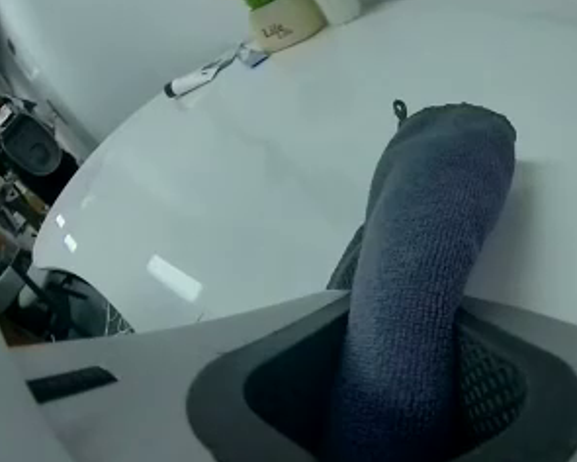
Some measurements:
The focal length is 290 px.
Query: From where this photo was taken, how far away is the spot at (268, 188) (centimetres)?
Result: ~21.8 centimeters
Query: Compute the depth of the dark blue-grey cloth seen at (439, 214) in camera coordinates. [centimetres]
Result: ~8.5 centimeters
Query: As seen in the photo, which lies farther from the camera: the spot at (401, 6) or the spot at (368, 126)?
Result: the spot at (401, 6)
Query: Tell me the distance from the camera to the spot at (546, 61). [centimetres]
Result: ~12.6 centimeters
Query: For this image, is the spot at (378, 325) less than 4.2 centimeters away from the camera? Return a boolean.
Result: false
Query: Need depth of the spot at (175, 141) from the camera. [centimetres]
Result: ~41.8 centimeters
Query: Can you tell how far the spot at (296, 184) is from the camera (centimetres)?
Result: ~20.3 centimeters
